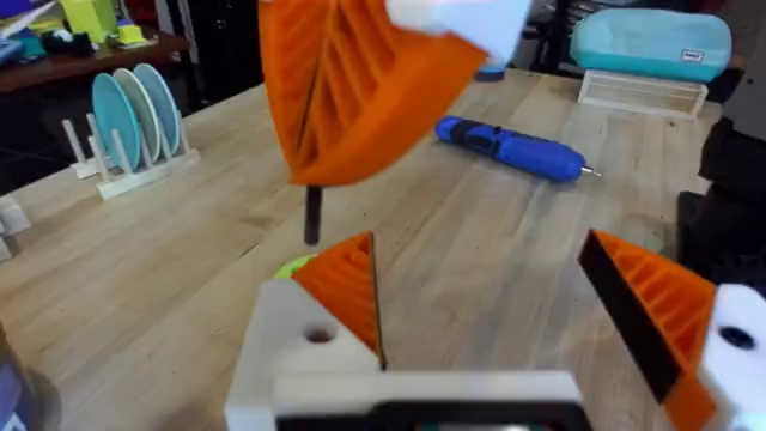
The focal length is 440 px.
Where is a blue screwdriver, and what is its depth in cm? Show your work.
Position in the image: (535, 155)
Edges: (513, 165), (523, 135)
Apparent span = √((523 - 513)² + (165 - 135)²) = 32 px
True span ≈ 4.1 cm
Distance from the camera = focal length · true span / apparent span = 440 · 4.1 / 32 = 56.4 cm
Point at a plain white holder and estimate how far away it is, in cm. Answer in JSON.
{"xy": [117, 183], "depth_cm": 51.1}
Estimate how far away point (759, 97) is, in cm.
31.0
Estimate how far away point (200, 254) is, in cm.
43.2
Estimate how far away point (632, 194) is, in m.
0.533
